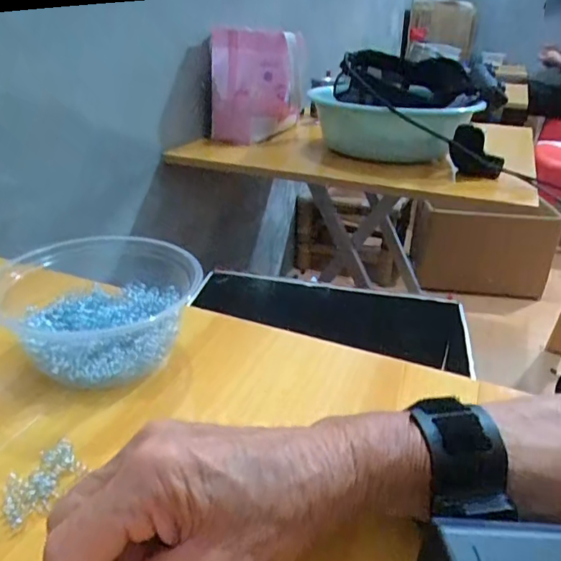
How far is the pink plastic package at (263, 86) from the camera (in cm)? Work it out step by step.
Edge pixels: (256, 30), (256, 143)
True size ≈ 21.2 cm
Apparent size = 143 − 30 = 113 px
Focal length ≈ 510 px
Distance from the camera = focal length × true size / apparent size = 510 × 21.2 / 113 = 95.7 cm
